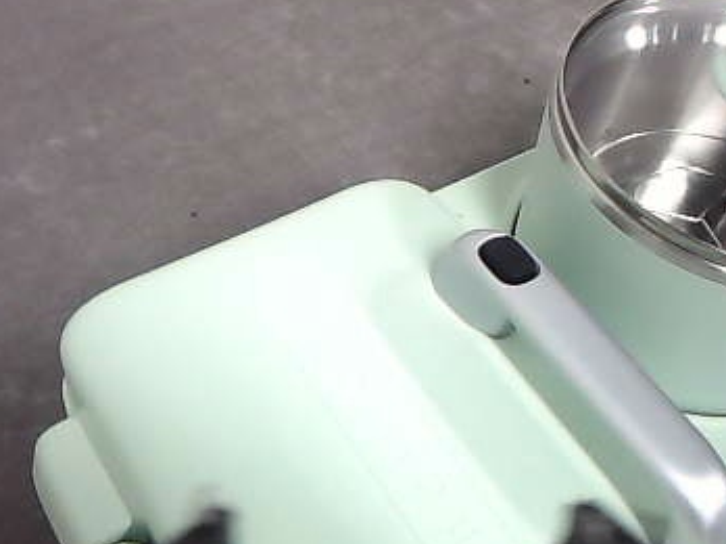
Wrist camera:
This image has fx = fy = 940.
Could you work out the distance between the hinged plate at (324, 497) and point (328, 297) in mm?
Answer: ~82 mm
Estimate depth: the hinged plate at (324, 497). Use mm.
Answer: ~310 mm
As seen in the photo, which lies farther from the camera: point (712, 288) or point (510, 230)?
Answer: point (510, 230)
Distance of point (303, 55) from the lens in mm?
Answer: ~584 mm
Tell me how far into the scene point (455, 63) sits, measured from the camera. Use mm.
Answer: ~590 mm
